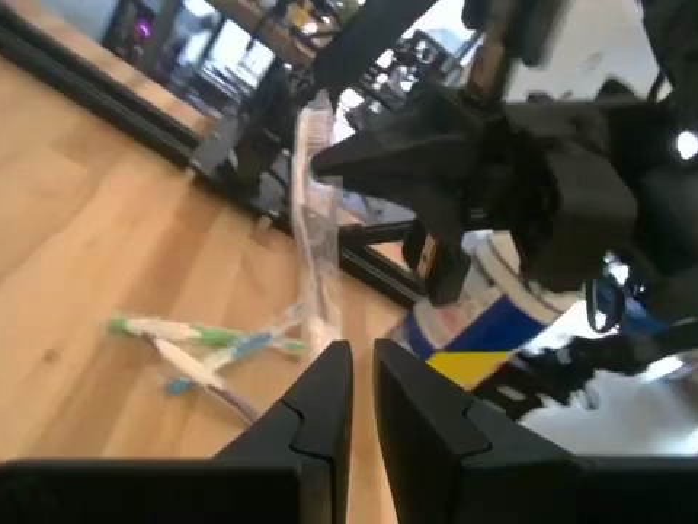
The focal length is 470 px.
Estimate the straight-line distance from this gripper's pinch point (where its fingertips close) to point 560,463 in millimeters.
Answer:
72

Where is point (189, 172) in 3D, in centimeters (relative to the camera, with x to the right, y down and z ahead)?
(-19.5, -11.0, 56.7)

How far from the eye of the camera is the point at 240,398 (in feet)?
1.214

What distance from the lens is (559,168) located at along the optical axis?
0.218 meters

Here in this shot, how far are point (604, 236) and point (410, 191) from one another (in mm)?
92

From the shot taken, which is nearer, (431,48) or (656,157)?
(656,157)

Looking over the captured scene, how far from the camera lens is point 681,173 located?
0.239 metres

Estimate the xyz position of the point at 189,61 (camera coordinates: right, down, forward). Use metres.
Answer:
(-0.867, -1.086, 2.512)

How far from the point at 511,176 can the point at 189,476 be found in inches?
9.07

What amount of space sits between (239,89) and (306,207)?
272.2 centimetres

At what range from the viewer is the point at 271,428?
6.4 cm

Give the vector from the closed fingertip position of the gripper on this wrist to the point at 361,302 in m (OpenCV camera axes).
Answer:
(0.011, 0.032, 0.505)

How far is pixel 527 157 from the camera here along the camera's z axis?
0.232 meters

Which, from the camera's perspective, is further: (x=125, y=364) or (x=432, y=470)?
(x=125, y=364)

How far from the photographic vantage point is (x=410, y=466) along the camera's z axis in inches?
3.02

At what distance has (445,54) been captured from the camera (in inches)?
79.85

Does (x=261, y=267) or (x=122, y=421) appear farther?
(x=261, y=267)

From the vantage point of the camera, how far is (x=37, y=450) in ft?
0.823

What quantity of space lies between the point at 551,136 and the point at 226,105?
8.420 feet

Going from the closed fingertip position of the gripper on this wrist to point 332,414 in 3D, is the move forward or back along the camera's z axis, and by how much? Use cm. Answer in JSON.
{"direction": "back", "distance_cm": 4.1}

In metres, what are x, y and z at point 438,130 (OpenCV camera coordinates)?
(0.044, -0.065, 0.237)

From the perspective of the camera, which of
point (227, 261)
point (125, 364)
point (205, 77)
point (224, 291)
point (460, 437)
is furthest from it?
point (205, 77)

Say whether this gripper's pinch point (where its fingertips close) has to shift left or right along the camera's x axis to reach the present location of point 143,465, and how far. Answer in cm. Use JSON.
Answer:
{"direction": "left", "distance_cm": 1.9}

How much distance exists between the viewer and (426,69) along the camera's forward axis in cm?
196.1

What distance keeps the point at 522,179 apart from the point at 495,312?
0.247 meters

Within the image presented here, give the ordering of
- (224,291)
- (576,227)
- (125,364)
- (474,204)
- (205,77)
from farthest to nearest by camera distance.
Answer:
(205,77), (224,291), (125,364), (474,204), (576,227)

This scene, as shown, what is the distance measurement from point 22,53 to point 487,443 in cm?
62.3
